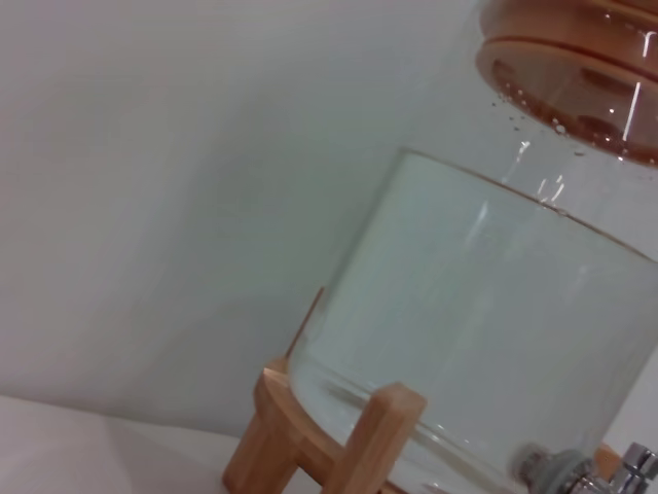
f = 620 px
Which object lies further away from the lens, the point at (292, 374) or the point at (599, 372)? point at (292, 374)
What distance is the point at (415, 198) from the camera at (cm)? Number only. 27.2
Can you measure the point at (398, 333) to the point at (482, 469) (cm)? Number only. 6.8
Estimate the real-world distance between the point at (451, 349) and the point at (599, 372). [cm] Number only. 6.1
Could you check if the point at (491, 318) is closer to the camera than 60 cm? Yes or no? Yes
depth of the point at (482, 469)
[cm] Number only. 27.0
What depth would a depth sensor at the camera report for the point at (451, 349) (cm)? Number only. 26.2
What is the depth value of the point at (398, 333) (cm)? Number only. 27.0
